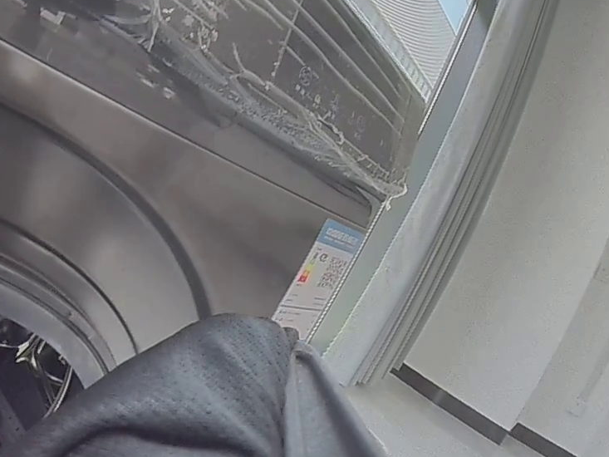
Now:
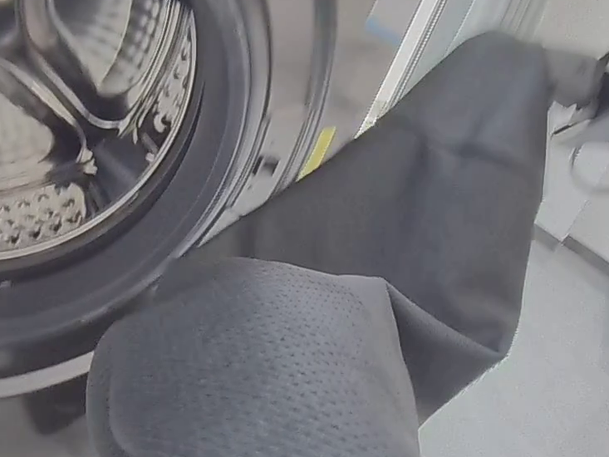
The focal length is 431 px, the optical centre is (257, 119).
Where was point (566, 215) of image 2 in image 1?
[515, 400]
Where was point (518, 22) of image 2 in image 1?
[461, 218]
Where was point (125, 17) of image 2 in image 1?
hidden
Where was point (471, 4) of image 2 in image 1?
[413, 203]
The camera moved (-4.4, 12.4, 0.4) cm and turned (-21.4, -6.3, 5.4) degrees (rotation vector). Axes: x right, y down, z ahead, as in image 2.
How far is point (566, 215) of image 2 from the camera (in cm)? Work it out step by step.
Same point in image 1: (515, 400)
Lens distortion: too large to triangulate
Depth: about 192.7 cm
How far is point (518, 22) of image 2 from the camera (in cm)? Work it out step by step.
Same point in image 1: (461, 218)
Lens distortion: too large to triangulate
Depth: about 184.7 cm
